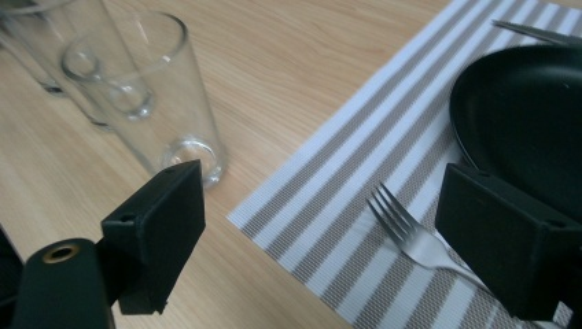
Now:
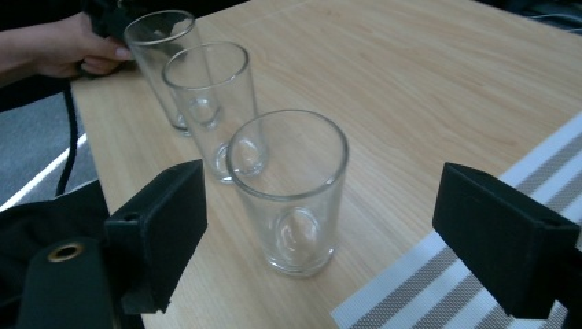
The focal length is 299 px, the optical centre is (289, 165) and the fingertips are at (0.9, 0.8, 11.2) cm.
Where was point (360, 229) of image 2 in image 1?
[250, 143]
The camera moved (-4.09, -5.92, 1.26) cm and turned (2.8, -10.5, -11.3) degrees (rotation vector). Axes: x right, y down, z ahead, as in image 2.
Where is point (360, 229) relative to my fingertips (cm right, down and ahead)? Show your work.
In image 1: (250, 143)
Lens distortion: small
Without the rotation = (250, 143) rotated by (-2.8, 10.5, 11.3) degrees = (308, 156)
Parallax in y = 156 - 229 = -73 px
Pixels from centre = 156 - 165 = -9 px
Depth = (focal length × move down - pixels from centre × move ahead) / parallax = (299 × (-5.92) - (-9) × 1.26) / (-73) = (-1770.08 - (-11.34)) / (-73) = -1758.74 / (-73) = 24.1 cm
Right of the camera = (x - centre x) × depth / focal length = (360 - 289) × 24.1 / 299 = 5.7 cm
Down from the camera = (y - centre y) × depth / focal length = (229 - 165) × 24.1 / 299 = 5.2 cm
From the fingertips = (right, down, depth) - fingertips = (5.7, 5.2, 24.1) - (0.9, 0.8, 11.2) = (4.8, 4.4, 12.9) cm
Between the fingers? no
